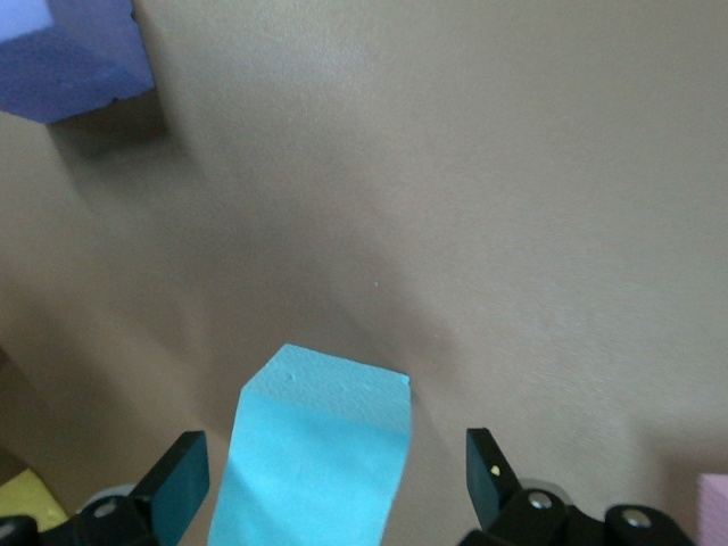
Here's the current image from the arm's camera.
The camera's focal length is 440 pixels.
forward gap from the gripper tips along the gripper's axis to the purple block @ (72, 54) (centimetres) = 0.6
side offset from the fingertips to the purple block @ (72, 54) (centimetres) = 9.2 to the left
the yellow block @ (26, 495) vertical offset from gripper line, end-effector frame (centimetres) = 5.4 down
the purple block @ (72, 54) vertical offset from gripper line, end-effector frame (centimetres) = 13.8 up
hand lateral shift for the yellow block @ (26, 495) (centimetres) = 15.6 to the left
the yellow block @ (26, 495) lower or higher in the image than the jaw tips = lower
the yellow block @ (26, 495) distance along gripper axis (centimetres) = 4.7
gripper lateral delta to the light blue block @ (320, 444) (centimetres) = 0.4 to the left
